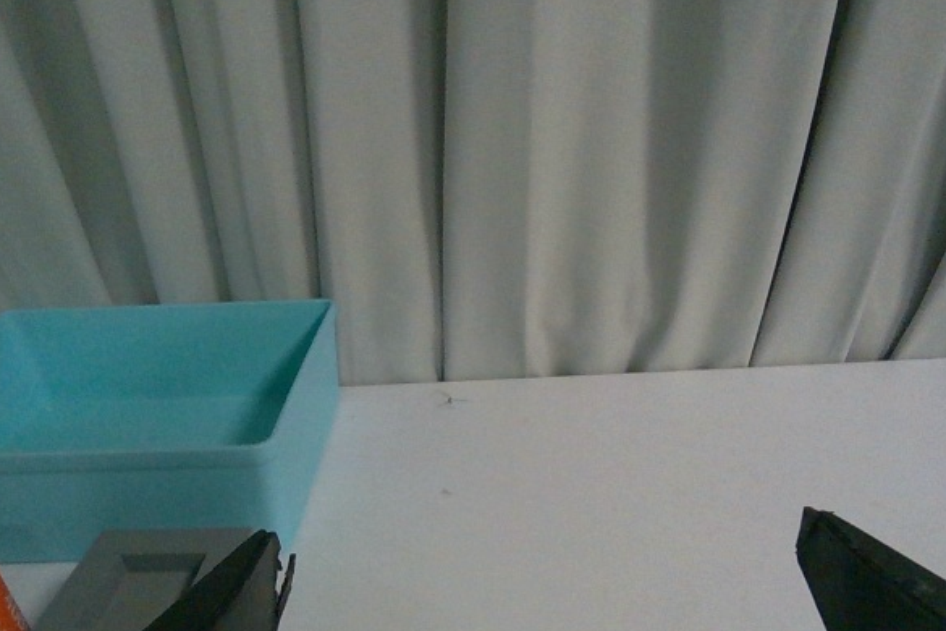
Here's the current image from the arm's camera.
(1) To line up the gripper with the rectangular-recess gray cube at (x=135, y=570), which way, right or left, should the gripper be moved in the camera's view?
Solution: left
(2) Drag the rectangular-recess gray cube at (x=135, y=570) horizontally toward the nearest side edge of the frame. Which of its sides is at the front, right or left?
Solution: left
